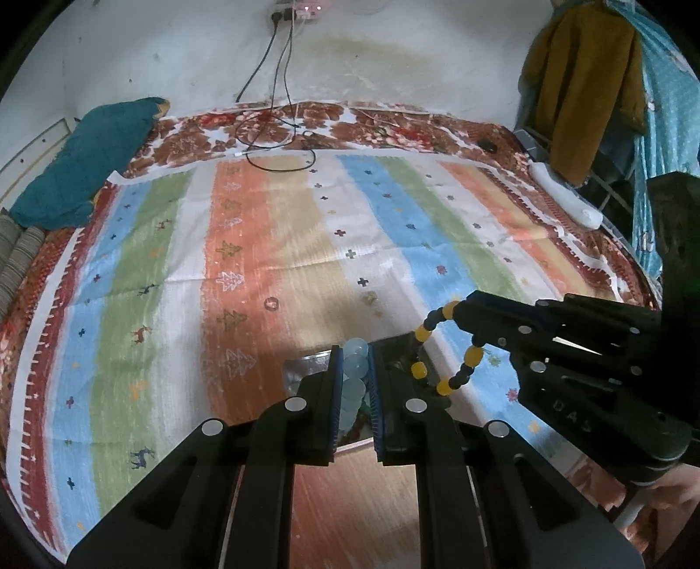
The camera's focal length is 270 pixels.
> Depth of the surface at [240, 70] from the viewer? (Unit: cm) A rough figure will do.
Around 65 cm.
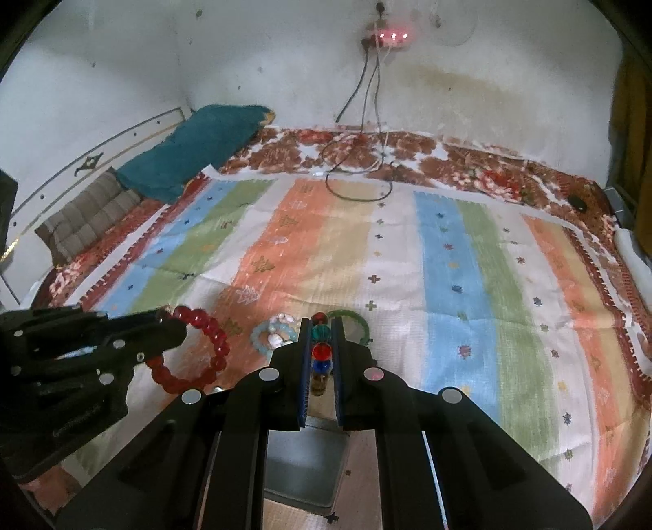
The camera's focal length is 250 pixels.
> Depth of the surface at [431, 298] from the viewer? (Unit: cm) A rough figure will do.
Around 36 cm.
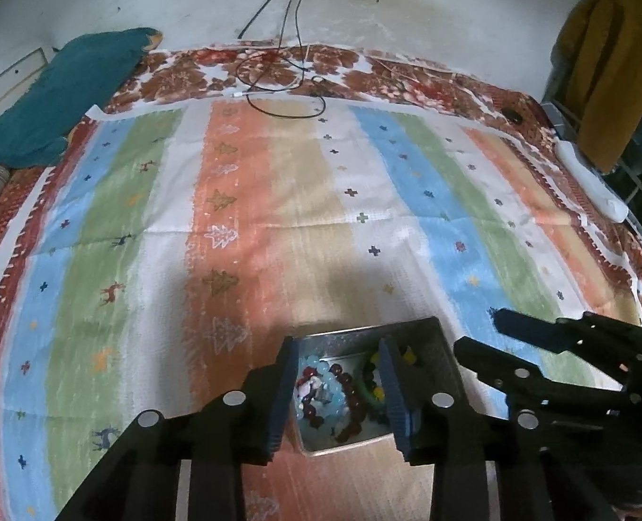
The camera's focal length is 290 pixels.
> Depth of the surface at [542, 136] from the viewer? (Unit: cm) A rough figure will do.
Around 82 cm.
